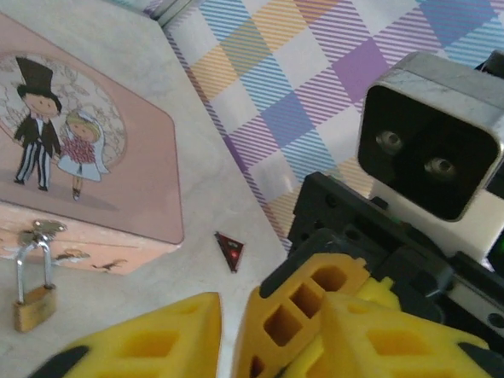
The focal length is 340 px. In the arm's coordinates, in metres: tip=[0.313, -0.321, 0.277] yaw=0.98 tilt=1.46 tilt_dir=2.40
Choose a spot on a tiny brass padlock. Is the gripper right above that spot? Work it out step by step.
Tiny brass padlock: pixel (35, 304)
Spot straight below the gripper: below the picture
Gap right in the picture ≈ 0.003 m
Gap up in the picture ≈ 0.096 m
Picture right, in the arm's axes = (cos(yaw), sin(yaw)) = (cos(0.98), sin(0.98)) = (0.557, 0.830)
Picture up, in the arm's axes = (-sin(yaw), cos(yaw)) = (-0.830, 0.557)
Move = gap right · picture right + gap up · picture up = 0.003 · (0.557, 0.830) + 0.096 · (-0.830, 0.557) = (-0.078, 0.056) m
Target = tip + move = (0.313, -0.321) + (-0.078, 0.056) = (0.235, -0.265) m
Distance to move = √((-0.078)² + 0.056²) = 0.096 m
Lined up (within 0.02 m)? 0.096 ≥ 0.02, so no
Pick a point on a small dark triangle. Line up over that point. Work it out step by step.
Small dark triangle: pixel (229, 249)
Spot straight below the gripper: below the picture
Gap right in the picture ≈ 0.209 m
Gap up in the picture ≈ 0.301 m
Picture right, in the arm's axes = (cos(yaw), sin(yaw)) = (cos(0.98), sin(0.98)) = (0.557, 0.830)
Picture up, in the arm's axes = (-sin(yaw), cos(yaw)) = (-0.830, 0.557)
Move = gap right · picture right + gap up · picture up = 0.209 · (0.557, 0.830) + 0.301 · (-0.830, 0.557) = (-0.133, 0.341) m
Target = tip + move = (0.313, -0.321) + (-0.133, 0.341) = (0.180, 0.020) m
Distance to move = √((-0.133)² + 0.341²) = 0.366 m
Already lined up (within 0.02 m)? 0.366 ≥ 0.02, so no
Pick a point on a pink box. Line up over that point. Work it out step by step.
Pink box: pixel (94, 148)
Spot straight below the gripper: below the picture
Gap right in the picture ≈ -0.040 m
Gap up in the picture ≈ 0.198 m
Picture right, in the arm's axes = (cos(yaw), sin(yaw)) = (cos(0.98), sin(0.98)) = (0.557, 0.830)
Picture up, in the arm's axes = (-sin(yaw), cos(yaw)) = (-0.830, 0.557)
Move = gap right · picture right + gap up · picture up = -0.040 · (0.557, 0.830) + 0.198 · (-0.830, 0.557) = (-0.187, 0.077) m
Target = tip + move = (0.313, -0.321) + (-0.187, 0.077) = (0.126, -0.244) m
Distance to move = √((-0.187)² + 0.077²) = 0.202 m
Already lined up (within 0.02 m)? 0.202 ≥ 0.02, so no
